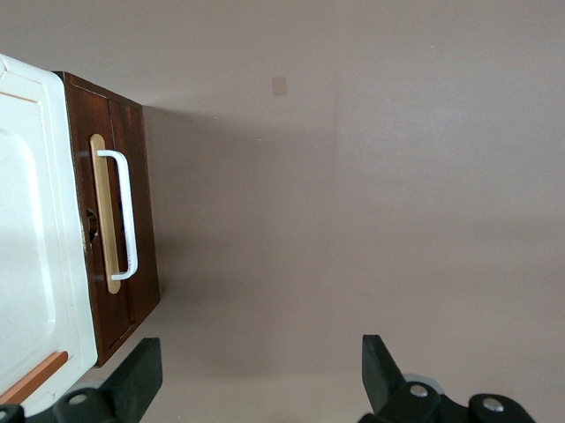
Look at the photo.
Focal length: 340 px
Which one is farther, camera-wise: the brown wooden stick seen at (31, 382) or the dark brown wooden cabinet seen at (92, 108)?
dark brown wooden cabinet

